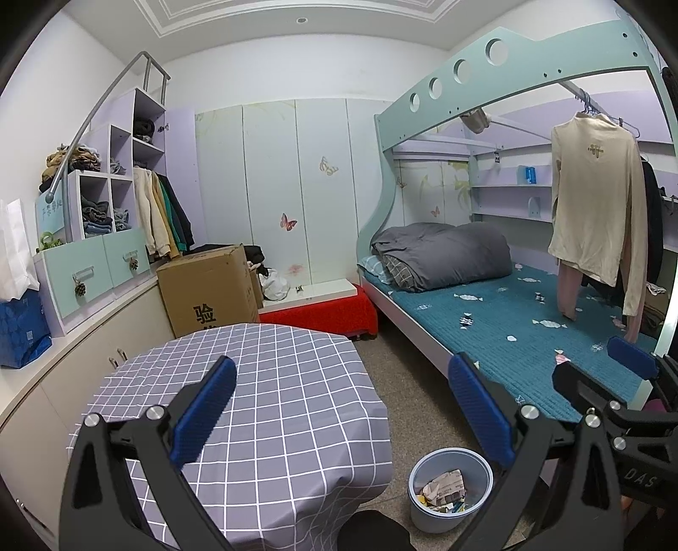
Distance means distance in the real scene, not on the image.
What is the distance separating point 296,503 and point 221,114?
2.191m

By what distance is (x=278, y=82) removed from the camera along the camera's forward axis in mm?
1561

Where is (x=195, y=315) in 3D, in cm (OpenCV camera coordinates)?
(-75.2, 16.9, 118.7)

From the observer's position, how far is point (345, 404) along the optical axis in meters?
0.346

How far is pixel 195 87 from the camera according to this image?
1.394 metres

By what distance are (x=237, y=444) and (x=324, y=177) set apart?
6.135 ft

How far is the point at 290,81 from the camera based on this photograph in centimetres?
157.8

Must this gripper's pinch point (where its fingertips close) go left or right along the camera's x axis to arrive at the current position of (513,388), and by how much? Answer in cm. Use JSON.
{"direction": "right", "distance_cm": 52.1}

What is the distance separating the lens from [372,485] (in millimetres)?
261

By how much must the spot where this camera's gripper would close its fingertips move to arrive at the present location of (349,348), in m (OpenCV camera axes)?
(0.017, 0.091, 0.363)

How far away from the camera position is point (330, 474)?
0.235 m

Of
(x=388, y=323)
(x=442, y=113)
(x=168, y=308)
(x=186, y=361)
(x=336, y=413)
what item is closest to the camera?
(x=336, y=413)

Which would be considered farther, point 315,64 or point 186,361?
point 315,64

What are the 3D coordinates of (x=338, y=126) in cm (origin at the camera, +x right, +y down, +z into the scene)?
(-1.9, -120.9, 175.9)

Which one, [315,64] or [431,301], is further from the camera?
[315,64]

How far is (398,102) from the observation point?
1379 mm

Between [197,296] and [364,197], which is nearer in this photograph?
[197,296]

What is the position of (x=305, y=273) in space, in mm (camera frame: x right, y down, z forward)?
(-279, -75, 2013)

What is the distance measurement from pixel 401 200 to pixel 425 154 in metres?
0.471

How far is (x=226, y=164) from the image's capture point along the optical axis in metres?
1.651

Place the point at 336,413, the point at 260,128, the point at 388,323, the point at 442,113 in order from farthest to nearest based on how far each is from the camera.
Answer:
the point at 388,323, the point at 260,128, the point at 442,113, the point at 336,413

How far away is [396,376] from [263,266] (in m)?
1.151

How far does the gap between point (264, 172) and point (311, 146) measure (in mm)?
400

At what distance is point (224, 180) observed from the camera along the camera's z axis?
66.09 inches

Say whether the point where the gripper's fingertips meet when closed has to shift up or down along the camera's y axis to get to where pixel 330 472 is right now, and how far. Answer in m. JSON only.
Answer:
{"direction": "down", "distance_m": 0.179}

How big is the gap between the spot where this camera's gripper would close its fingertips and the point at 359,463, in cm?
22.9

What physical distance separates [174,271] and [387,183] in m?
1.633
